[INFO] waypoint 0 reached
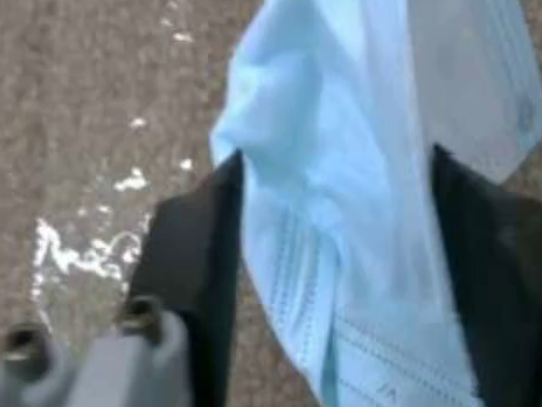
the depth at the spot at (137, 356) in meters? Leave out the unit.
0.072
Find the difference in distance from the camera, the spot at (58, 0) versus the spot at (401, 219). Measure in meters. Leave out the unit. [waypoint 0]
0.040
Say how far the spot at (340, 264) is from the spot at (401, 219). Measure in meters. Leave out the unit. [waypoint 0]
0.017
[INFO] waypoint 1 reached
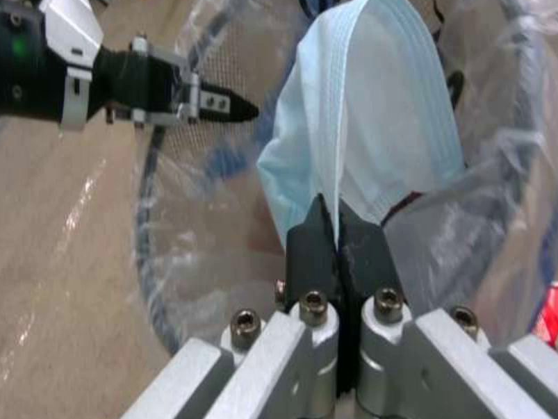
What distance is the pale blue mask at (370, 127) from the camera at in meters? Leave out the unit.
0.169
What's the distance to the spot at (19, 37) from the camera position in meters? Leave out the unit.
0.185
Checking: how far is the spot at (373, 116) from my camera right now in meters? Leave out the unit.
0.168
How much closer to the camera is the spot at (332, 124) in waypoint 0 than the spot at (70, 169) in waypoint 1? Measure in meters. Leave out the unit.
0.871
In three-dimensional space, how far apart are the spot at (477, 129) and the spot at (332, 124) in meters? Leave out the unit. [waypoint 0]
0.040
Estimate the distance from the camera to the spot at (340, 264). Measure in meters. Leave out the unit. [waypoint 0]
0.133
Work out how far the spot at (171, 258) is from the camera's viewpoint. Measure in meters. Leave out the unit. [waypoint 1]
0.217
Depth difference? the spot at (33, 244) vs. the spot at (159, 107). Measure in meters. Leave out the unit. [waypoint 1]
0.668
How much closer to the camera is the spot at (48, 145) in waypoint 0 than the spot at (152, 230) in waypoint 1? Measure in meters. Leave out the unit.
0.058
